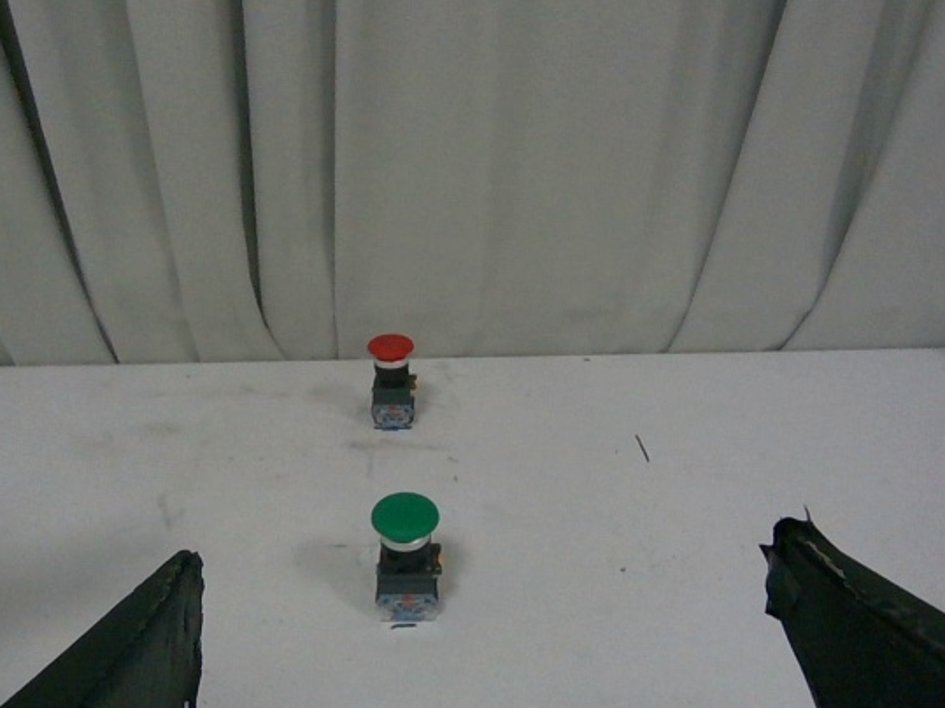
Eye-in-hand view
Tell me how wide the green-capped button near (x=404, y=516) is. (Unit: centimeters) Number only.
3.6

